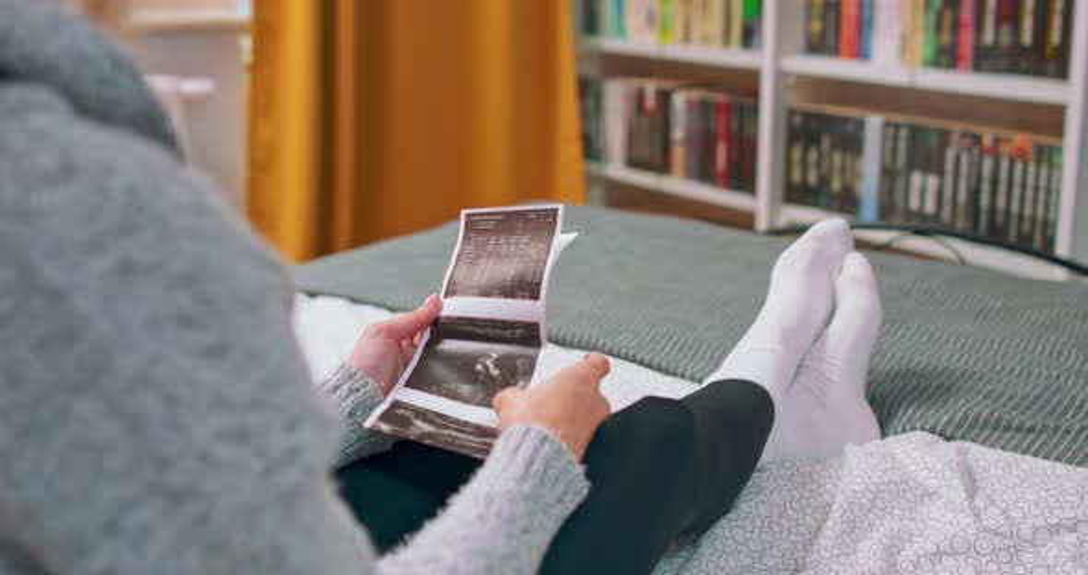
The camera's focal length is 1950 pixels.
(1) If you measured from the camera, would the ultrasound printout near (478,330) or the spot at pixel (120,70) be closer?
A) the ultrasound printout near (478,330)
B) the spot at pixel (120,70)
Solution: B
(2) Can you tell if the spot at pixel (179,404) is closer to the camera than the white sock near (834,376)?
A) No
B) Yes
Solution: B
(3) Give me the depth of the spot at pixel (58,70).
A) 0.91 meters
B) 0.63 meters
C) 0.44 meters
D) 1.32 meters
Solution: D
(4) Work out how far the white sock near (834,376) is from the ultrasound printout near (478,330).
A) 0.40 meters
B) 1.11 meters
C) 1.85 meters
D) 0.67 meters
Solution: A
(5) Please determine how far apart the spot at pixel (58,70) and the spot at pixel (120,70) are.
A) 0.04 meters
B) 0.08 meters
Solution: A
